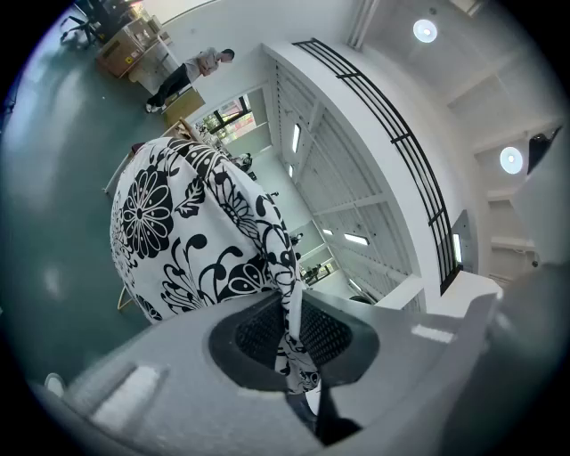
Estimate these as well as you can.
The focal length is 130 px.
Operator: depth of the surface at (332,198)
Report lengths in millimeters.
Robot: About 3966 millimeters.
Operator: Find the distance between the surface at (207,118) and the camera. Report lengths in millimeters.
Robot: It's 2783 millimeters away.
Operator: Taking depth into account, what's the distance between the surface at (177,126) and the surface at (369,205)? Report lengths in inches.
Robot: It's about 118.0 inches.
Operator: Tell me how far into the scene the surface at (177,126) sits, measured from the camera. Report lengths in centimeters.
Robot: It's roughly 65.3 centimeters from the lens.
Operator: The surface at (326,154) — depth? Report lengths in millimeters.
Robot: About 2816 millimeters from the camera.
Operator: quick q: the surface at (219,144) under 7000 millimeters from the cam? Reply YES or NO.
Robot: YES.
